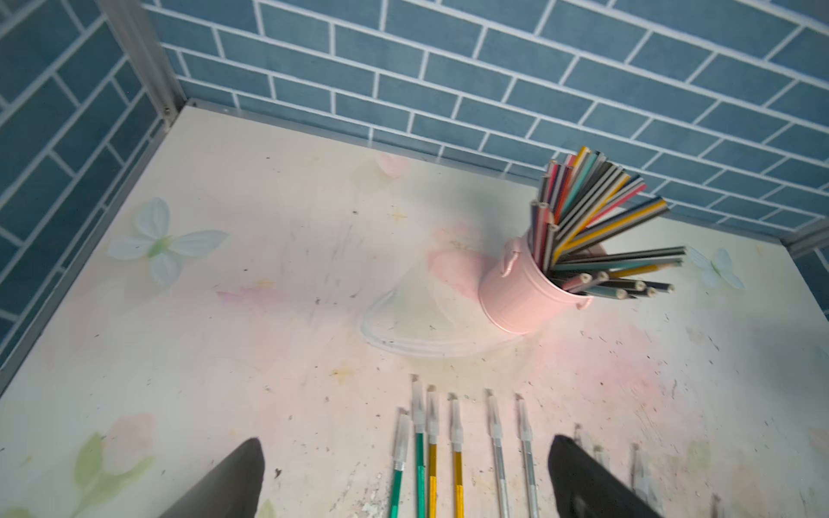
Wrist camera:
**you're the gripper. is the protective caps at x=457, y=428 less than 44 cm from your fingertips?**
Yes.

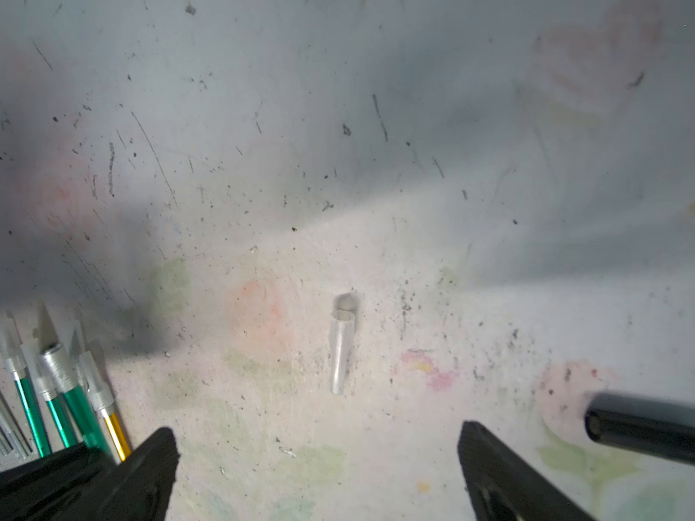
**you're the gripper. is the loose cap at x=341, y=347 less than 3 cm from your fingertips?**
No.

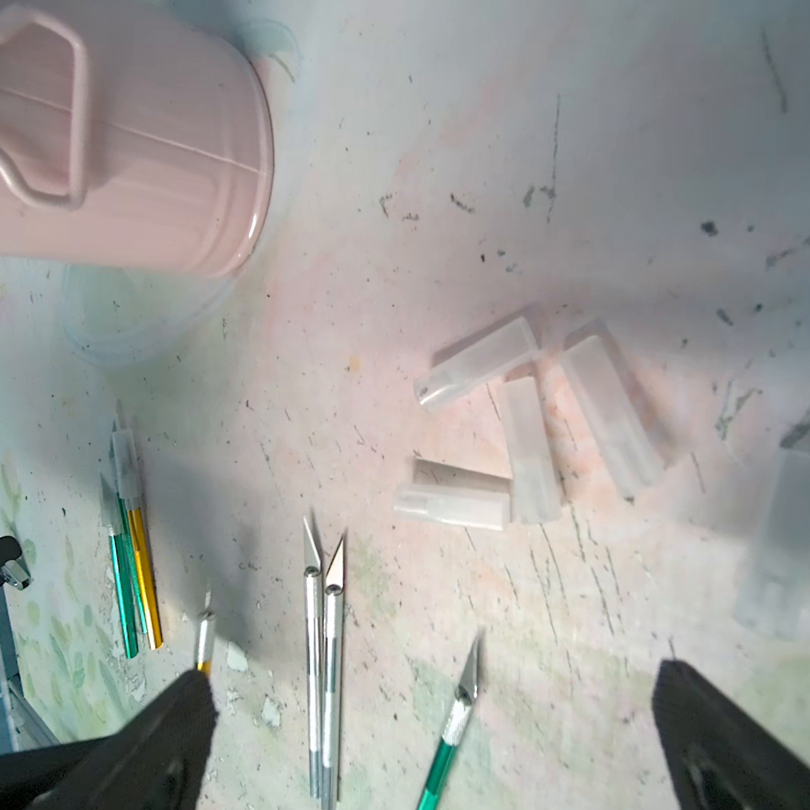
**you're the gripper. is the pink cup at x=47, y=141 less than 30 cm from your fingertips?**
Yes.

